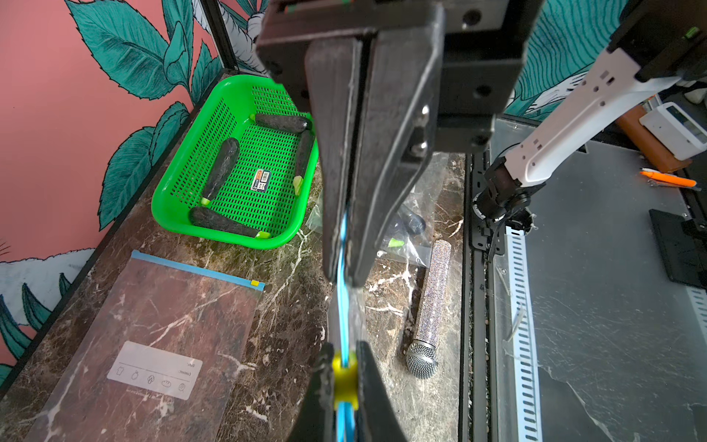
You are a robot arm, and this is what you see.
<question>the green basket, width</question>
<answer>0.268 m.</answer>
